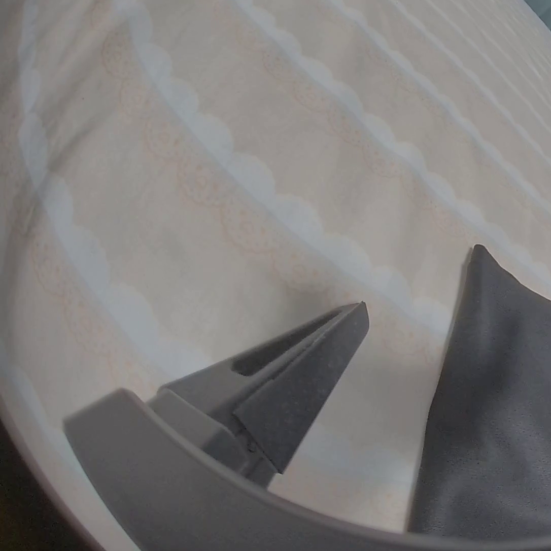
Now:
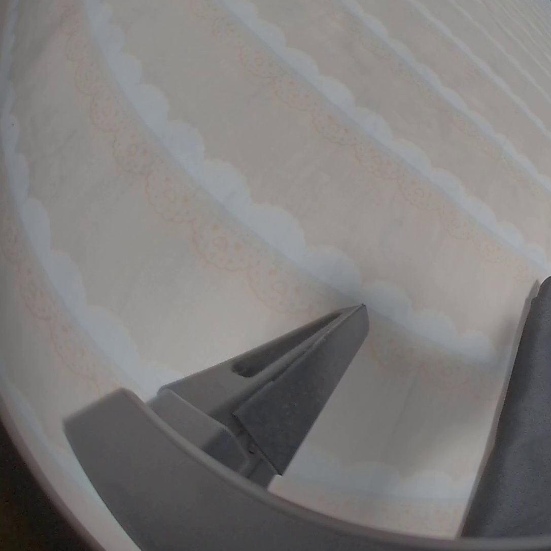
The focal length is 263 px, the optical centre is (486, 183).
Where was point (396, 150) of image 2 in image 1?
out of view
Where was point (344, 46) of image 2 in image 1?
out of view
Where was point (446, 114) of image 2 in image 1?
out of view
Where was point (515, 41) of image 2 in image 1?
out of view
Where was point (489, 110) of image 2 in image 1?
out of view
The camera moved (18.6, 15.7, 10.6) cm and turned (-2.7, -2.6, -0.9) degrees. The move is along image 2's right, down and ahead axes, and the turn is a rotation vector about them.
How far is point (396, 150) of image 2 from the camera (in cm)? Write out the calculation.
Match in image 1: out of view, so can't triangulate
Depth ≈ 14.7 cm
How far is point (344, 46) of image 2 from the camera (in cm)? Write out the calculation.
Match in image 1: out of view, so can't triangulate
Depth ≈ 14.9 cm
